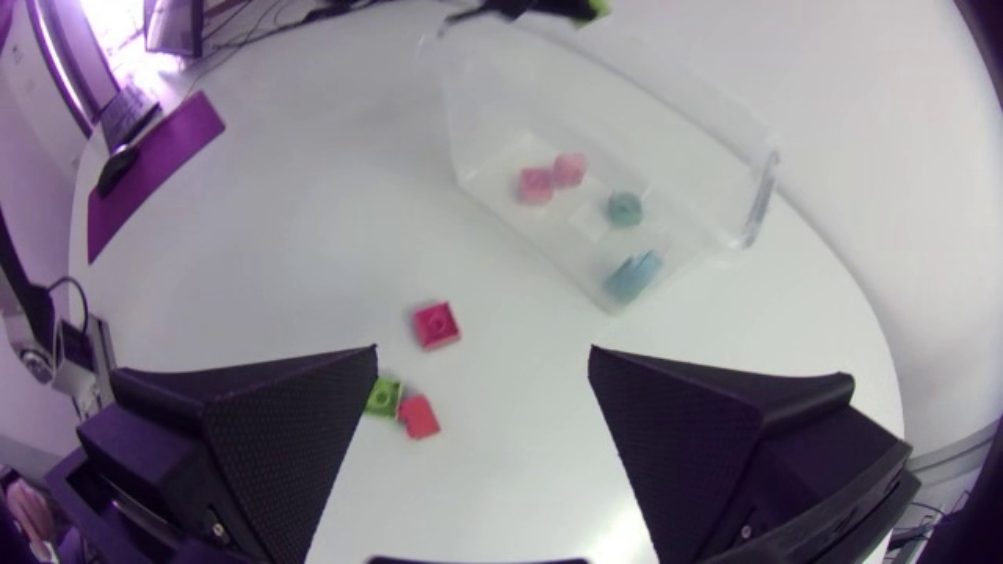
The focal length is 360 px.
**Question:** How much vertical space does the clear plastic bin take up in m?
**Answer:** Its top is 0.179 m up.

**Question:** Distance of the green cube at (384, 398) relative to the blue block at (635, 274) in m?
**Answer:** The distance is about 0.219 m.

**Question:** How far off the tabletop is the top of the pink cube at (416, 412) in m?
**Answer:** It reaches 0.031 m.

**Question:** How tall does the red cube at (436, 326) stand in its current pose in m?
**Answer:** It stands 0.022 m high.

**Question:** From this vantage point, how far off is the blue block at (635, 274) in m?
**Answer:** It's roughly 0.255 m from the lens.

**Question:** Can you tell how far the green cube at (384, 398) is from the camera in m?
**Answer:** 0.263 m or so.

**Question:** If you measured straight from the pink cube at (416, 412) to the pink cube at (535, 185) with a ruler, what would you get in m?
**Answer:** It comes to 0.197 m.

